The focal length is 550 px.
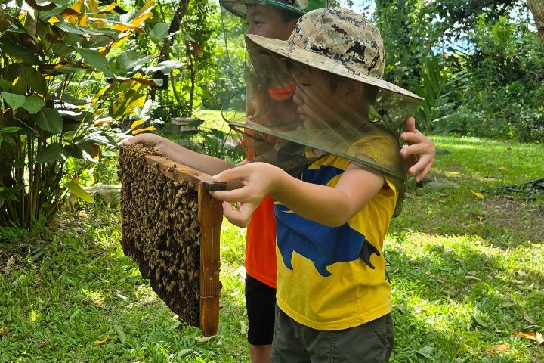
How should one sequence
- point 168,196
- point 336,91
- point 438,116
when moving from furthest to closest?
1. point 438,116
2. point 168,196
3. point 336,91

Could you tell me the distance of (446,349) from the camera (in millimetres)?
2881

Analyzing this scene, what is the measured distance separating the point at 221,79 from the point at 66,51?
2.07 metres

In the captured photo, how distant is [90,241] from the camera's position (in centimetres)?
413

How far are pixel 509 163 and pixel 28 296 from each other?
7031 millimetres

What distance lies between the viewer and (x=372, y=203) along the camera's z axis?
143 centimetres

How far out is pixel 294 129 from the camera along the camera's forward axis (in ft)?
4.19

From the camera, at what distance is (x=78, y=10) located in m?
3.51

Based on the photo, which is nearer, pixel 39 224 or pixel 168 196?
pixel 168 196

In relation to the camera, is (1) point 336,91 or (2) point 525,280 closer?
(1) point 336,91

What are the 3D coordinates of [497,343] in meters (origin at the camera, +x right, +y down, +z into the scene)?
(1.21, 0.87, 2.96)

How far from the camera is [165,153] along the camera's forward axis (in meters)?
1.73

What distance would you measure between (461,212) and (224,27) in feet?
13.2

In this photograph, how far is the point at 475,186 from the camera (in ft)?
21.3

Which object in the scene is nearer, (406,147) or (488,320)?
(406,147)

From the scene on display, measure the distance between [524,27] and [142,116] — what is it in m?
11.6

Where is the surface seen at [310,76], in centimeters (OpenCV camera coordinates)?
(9, -24, 126)

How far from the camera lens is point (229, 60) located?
190cm

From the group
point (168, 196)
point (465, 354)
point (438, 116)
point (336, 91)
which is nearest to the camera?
point (336, 91)

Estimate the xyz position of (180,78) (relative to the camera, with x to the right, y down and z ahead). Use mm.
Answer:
(-2036, -2288, 12192)

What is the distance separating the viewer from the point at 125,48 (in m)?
8.78

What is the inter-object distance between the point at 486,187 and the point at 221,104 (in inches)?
206

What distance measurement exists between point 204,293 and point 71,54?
10.1 ft
